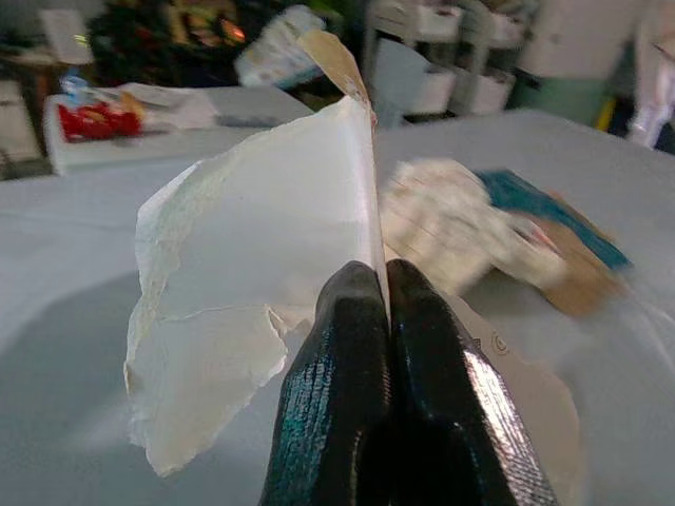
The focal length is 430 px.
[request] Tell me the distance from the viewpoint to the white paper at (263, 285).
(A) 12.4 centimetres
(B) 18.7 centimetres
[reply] A
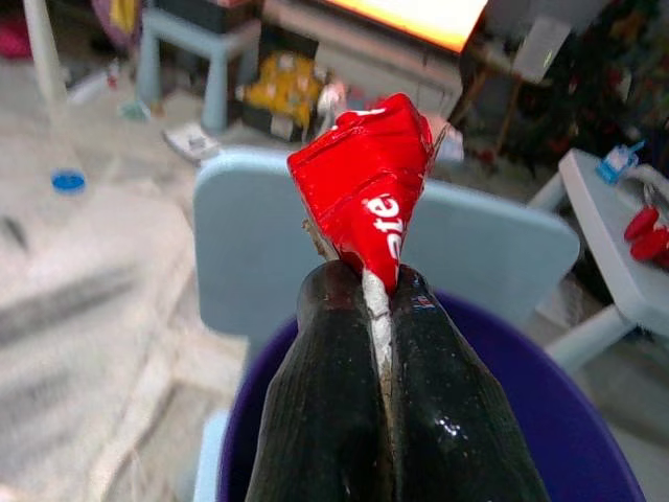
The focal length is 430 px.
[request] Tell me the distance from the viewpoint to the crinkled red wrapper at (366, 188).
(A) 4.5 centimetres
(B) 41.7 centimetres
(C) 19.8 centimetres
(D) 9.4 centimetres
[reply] D
